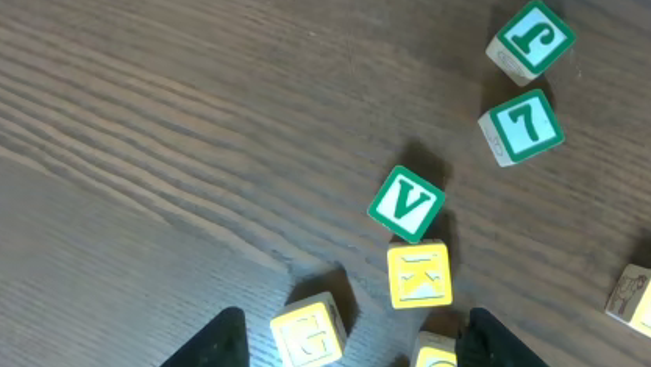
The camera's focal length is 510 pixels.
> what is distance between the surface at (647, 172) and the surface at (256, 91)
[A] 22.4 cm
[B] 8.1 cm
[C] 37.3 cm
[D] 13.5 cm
A
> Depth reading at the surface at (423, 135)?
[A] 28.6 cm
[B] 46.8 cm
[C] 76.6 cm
A
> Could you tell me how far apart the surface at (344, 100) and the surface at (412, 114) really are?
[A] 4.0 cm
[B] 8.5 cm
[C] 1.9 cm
A
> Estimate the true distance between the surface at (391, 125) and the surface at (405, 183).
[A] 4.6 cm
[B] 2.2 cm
A
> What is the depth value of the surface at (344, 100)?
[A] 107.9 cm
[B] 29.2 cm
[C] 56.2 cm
B
